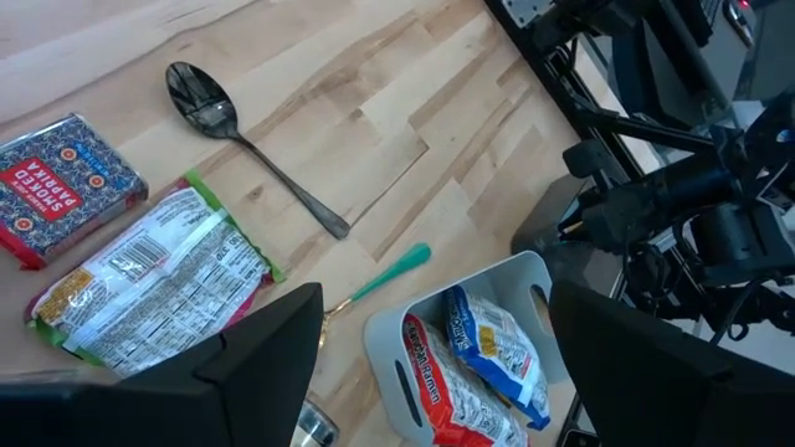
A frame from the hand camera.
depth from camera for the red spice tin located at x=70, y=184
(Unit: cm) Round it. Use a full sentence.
The z-distance from the camera to the red spice tin located at x=70, y=184 is 25 cm.
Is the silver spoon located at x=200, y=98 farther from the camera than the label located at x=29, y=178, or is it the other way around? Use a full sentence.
Measured from the camera, the farther of the silver spoon located at x=200, y=98 and the label located at x=29, y=178 is the silver spoon.
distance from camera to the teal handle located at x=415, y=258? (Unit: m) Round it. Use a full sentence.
The z-distance from the camera to the teal handle located at x=415, y=258 is 0.43 m.
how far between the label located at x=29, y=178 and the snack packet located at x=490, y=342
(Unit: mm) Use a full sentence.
Measured in 3D, the distance from the label located at x=29, y=178 to the snack packet located at x=490, y=342 is 344 mm.
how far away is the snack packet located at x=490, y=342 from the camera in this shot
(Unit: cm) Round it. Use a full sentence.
The range from the camera to the snack packet located at x=490, y=342 is 35 cm.
